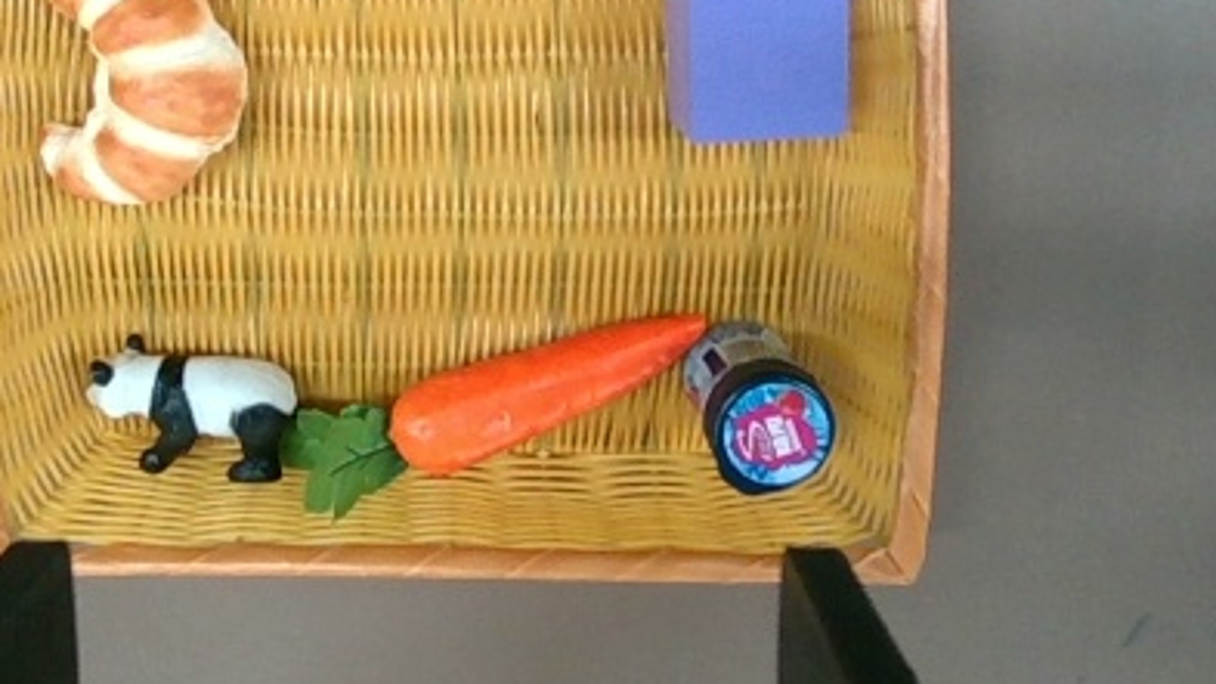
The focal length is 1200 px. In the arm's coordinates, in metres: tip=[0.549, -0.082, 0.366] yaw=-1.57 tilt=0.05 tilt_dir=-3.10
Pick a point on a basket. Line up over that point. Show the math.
Basket: at (462, 181)
Spot straight below the gripper: (477, 194)
Offset right in the image ≈ -0.006 m
Offset up in the image ≈ 0.006 m
Image right, in the arm's axes = (cos(yaw), sin(yaw)) = (cos(-1.57), sin(-1.57)) = (0.001, -1.000)
Image up, in the arm's axes = (-sin(yaw), cos(yaw)) = (1.000, 0.001)
Move = offset right × image right + offset up × image up = -0.006 × (0.001, -1.000) + 0.006 × (1.000, 0.001) = (0.006, 0.006) m
Target = tip + move = (0.549, -0.082) + (0.006, 0.006) = (0.555, -0.076) m
Length of the move = √(0.006² + 0.006²) = 0.008 m
Lined up to begin with (within 0.02 m)? 0.008 < 0.02, so yes
